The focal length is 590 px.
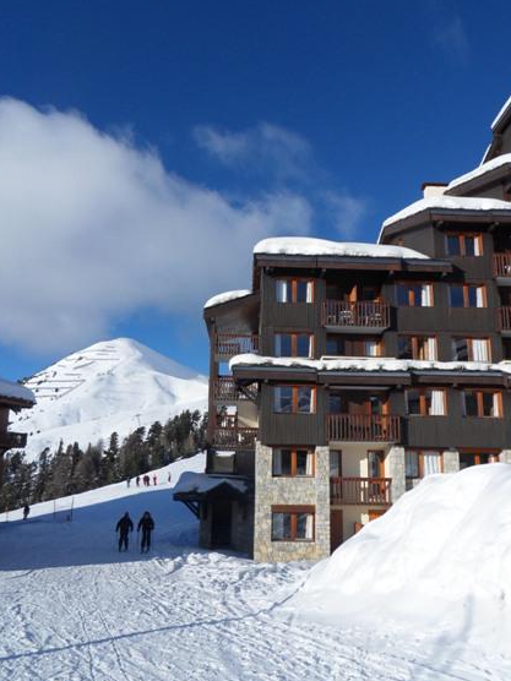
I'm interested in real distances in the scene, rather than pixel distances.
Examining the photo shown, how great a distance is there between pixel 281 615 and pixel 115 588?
5.75 meters

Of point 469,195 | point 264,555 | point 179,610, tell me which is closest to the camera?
point 179,610

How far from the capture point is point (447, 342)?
2673 cm

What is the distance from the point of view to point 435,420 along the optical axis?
25311 mm

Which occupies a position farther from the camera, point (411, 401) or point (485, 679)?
point (411, 401)

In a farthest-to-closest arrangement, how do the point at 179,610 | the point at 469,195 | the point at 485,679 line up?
the point at 469,195
the point at 179,610
the point at 485,679

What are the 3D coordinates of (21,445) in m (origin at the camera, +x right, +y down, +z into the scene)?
(-15.49, 6.93, 39.58)

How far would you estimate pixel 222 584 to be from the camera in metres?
16.9

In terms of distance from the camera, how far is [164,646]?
9750mm

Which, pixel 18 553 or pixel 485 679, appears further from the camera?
pixel 18 553

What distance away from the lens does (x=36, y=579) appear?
17.7m

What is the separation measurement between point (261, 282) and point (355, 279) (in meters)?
4.49

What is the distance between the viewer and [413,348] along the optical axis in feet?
88.9

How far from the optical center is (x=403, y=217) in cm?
2876

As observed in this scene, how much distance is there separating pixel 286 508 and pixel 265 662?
15.4 metres

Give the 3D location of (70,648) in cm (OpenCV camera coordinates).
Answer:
(-293, 489, 954)

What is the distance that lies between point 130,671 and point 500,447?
20771mm

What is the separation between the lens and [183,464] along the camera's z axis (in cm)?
7256

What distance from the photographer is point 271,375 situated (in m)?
24.7

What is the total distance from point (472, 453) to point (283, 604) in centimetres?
1475

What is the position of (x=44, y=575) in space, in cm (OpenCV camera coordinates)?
(-658, 733, 1875)

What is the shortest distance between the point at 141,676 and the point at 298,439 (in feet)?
55.3

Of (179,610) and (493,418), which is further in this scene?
(493,418)
